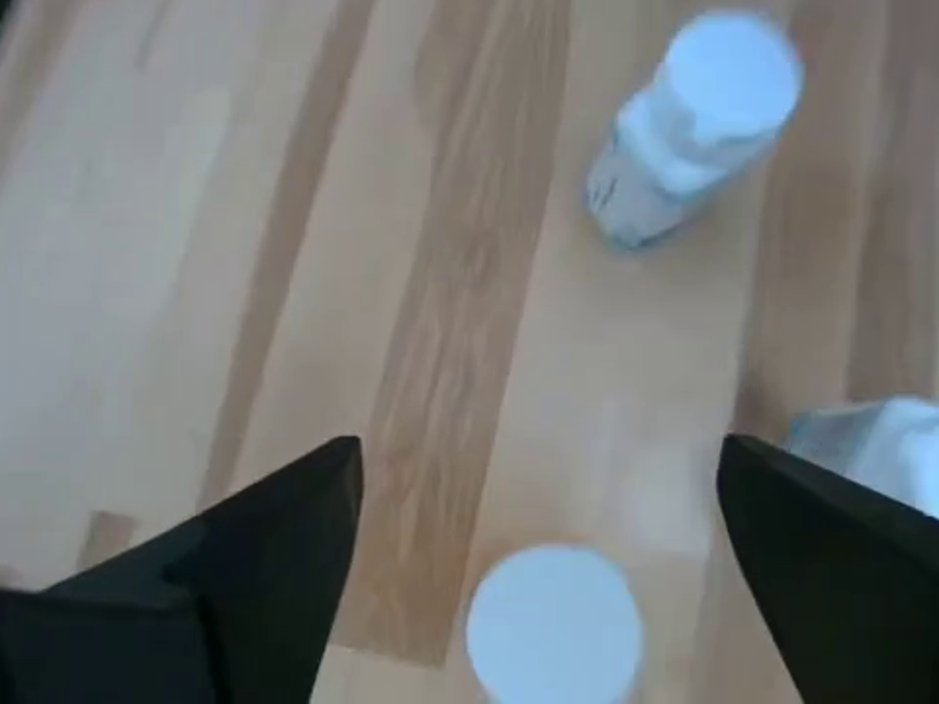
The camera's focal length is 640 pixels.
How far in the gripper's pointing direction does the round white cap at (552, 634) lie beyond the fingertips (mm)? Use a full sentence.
The approach-axis offset between the TCP and the round white cap at (552, 634) is 30 millimeters.

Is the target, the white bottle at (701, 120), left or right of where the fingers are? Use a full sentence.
To bring the tool in line with the white bottle at (701, 120), nudge it right.

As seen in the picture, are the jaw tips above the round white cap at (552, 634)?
Yes.

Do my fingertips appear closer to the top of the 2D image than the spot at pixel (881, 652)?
Yes.

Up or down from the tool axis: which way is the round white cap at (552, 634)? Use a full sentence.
In the tool frame, pointing straight at the round white cap at (552, 634) requires the gripper to move down.

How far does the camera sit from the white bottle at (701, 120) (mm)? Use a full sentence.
Looking through the camera, the white bottle at (701, 120) is about 176 millimeters away.

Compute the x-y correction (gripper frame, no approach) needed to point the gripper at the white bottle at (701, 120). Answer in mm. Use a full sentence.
To center the white bottle at (701, 120) on the tool axis, the gripper moves 49 millimeters right and 55 millimeters up.

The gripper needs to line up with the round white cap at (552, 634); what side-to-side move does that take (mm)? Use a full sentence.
The left/right displacement of the round white cap at (552, 634) relative to the tool tip is 6 millimeters right.

